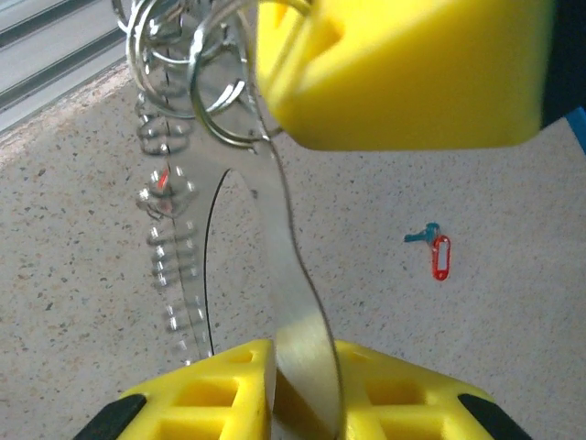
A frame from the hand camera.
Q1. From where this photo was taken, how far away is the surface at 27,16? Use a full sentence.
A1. The distance from the camera to the surface at 27,16 comes out to 232 mm.

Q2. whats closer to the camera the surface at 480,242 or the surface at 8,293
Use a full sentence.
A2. Of the surface at 480,242 and the surface at 8,293, the lower depth value goes to the surface at 8,293.

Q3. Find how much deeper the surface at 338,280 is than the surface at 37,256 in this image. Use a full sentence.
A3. The offset in depth of the surface at 338,280 relative to the surface at 37,256 is 102 mm.

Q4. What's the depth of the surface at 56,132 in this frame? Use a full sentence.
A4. The distance between the lens and the surface at 56,132 is 234 mm.

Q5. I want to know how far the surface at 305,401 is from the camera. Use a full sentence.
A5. The distance from the camera to the surface at 305,401 is 69 mm.

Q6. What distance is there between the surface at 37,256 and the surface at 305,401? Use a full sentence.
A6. distance from the surface at 37,256 to the surface at 305,401 is roughly 226 mm

